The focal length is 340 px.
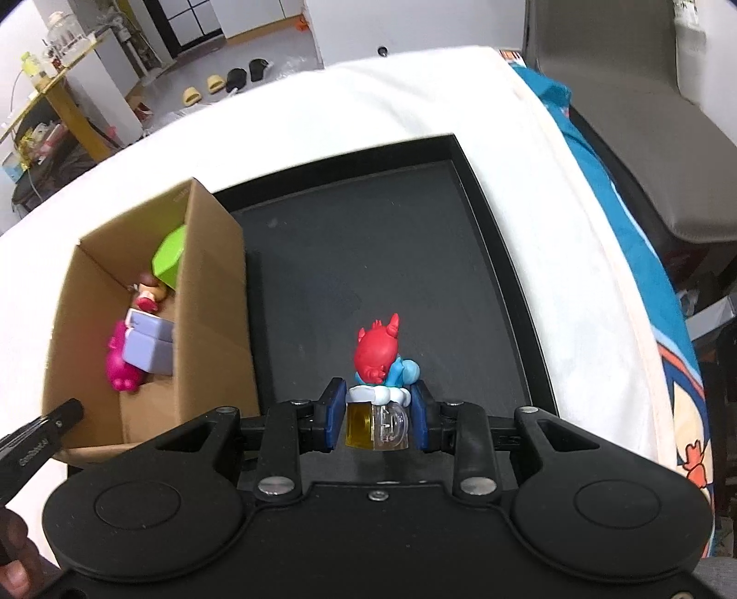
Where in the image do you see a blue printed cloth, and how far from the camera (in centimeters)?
[645,276], 22.8 centimeters

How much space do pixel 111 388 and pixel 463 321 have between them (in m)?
0.31

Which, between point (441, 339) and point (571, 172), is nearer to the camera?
point (441, 339)

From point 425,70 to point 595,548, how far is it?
53.5 centimetres

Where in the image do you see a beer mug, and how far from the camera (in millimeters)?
(375, 426), 124 millimeters

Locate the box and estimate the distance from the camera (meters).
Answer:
(209, 295), 0.203 meters

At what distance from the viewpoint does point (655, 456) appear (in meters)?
0.17

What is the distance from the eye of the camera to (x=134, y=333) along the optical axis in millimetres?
225

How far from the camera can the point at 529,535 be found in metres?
0.04

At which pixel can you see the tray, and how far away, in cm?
(368, 258), 28.4 cm

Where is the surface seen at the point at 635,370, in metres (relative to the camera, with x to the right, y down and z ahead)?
(0.191, 0.048, 0.199)

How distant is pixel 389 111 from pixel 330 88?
0.419 ft

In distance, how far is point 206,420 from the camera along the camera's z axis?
0.08 m

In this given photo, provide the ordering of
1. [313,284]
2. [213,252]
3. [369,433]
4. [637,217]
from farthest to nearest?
[637,217]
[313,284]
[213,252]
[369,433]

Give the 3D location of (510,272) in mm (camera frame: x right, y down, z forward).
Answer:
(94, -23, 230)

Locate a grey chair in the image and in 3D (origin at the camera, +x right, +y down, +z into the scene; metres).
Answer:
[645,115], at (0.445, -0.315, 0.375)

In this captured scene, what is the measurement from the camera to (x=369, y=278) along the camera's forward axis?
275 millimetres

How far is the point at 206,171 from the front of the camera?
393 millimetres

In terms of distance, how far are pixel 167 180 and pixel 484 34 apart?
142.7 cm

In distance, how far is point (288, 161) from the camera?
369mm

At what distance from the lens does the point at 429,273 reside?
0.27 m

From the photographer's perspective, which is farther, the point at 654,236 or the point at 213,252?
the point at 654,236
